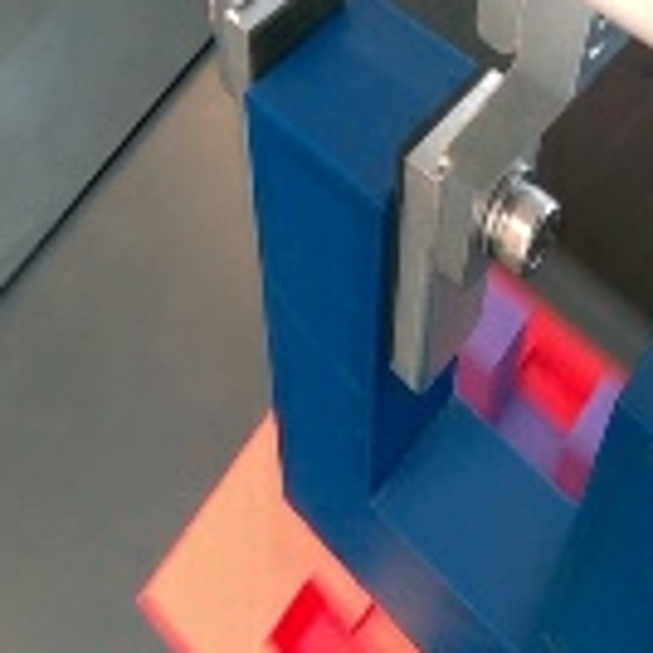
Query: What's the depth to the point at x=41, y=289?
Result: Roughly 53.2 centimetres
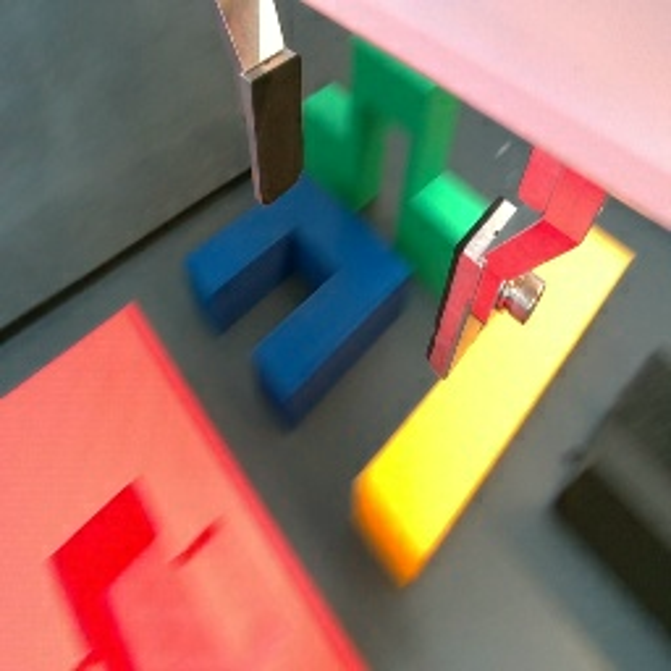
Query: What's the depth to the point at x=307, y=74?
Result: Roughly 35.3 centimetres
